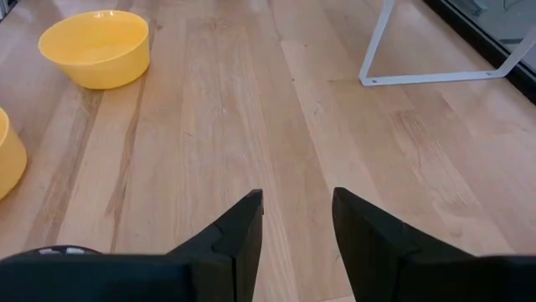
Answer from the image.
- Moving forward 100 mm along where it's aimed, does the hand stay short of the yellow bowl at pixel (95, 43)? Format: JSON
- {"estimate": true}
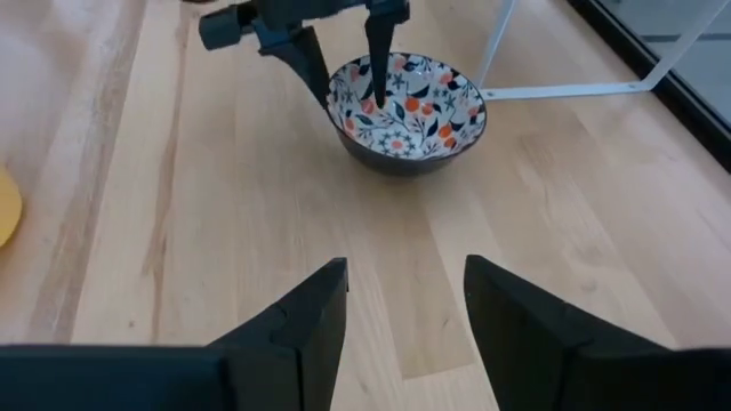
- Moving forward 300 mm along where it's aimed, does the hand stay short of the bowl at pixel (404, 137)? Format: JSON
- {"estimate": false}
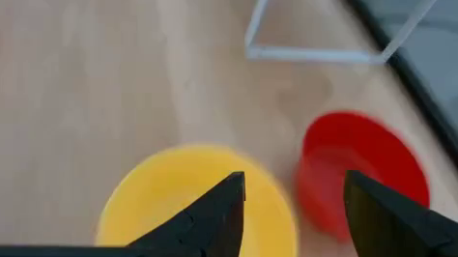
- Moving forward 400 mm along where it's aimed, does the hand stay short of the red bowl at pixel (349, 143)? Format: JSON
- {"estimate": false}
